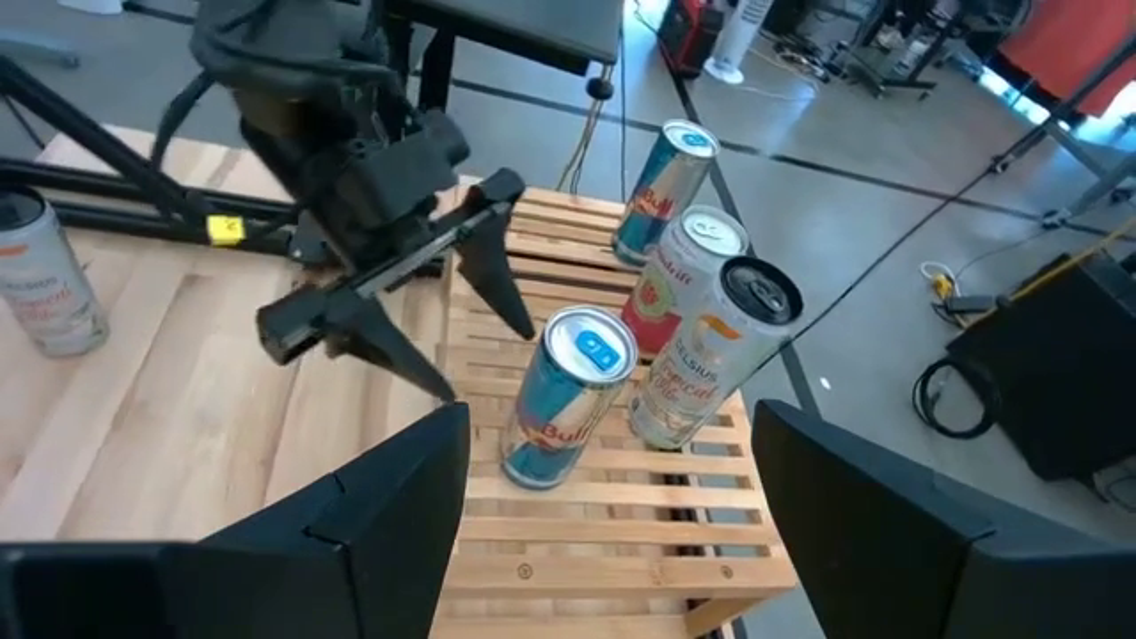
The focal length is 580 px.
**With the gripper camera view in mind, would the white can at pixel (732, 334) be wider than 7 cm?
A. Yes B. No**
B

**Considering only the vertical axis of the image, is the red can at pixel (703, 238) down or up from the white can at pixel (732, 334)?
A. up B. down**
A

